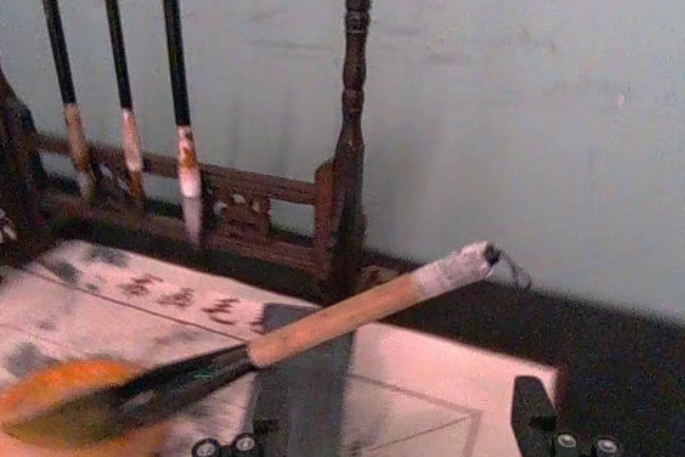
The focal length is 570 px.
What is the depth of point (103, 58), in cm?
49.7
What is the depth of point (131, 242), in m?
0.466
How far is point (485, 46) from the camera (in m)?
0.380
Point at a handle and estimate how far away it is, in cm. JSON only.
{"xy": [473, 262], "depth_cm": 22.8}
